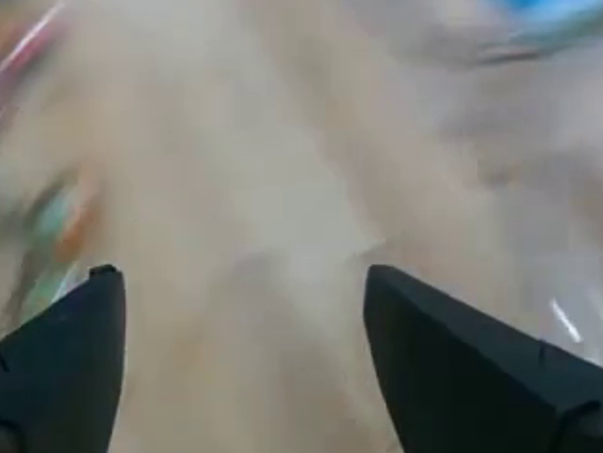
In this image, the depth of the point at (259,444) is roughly 265 mm.
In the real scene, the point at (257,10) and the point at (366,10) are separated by 51 mm, point to point.
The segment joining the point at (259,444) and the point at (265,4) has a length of 201 mm.
